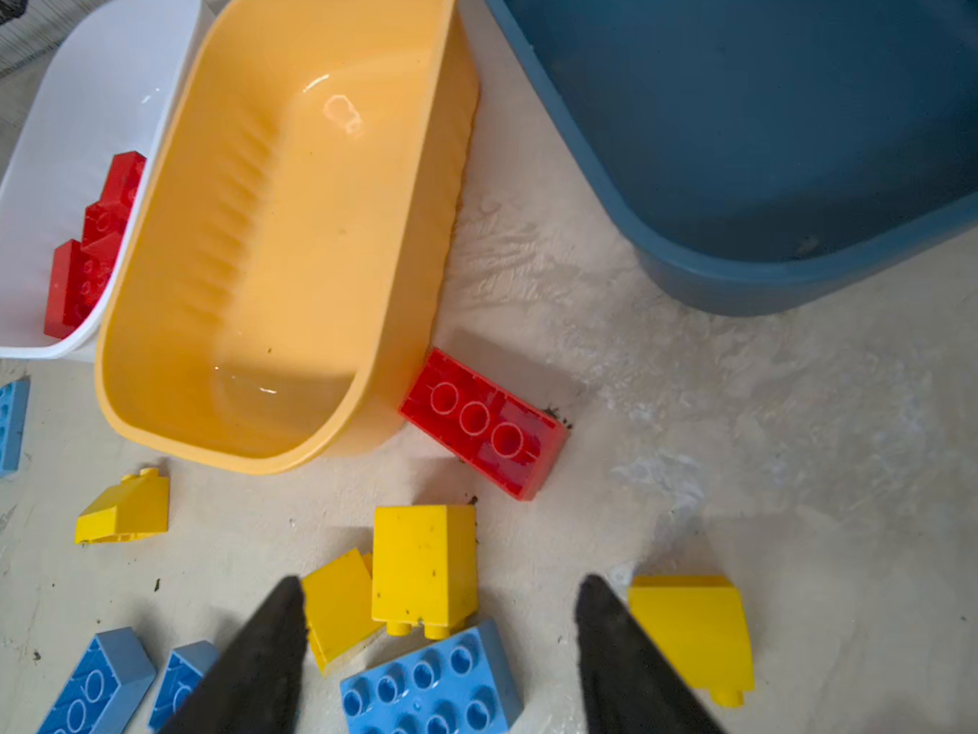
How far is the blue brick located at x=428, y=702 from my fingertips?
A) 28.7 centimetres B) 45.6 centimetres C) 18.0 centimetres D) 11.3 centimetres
D) 11.3 centimetres
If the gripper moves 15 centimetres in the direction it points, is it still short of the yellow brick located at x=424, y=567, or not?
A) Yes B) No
B) No
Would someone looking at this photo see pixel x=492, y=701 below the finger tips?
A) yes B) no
A) yes
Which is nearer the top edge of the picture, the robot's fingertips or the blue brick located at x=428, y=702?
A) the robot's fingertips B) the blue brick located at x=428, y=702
A) the robot's fingertips
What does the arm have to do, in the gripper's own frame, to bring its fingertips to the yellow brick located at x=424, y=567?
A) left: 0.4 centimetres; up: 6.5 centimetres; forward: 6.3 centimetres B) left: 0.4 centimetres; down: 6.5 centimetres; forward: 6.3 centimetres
B) left: 0.4 centimetres; down: 6.5 centimetres; forward: 6.3 centimetres
